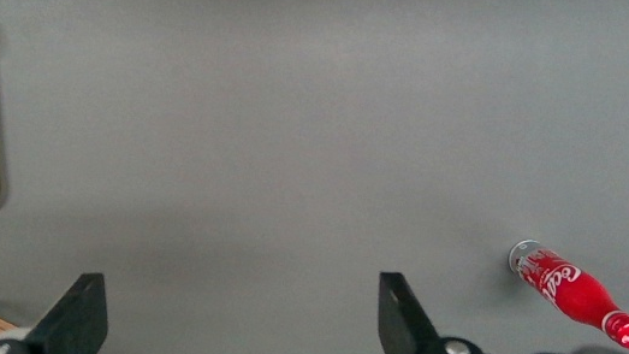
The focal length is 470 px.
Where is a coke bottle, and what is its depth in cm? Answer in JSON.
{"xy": [580, 296], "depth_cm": 47.6}
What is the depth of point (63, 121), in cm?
59.7
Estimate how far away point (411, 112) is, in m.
0.590
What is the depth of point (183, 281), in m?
0.616
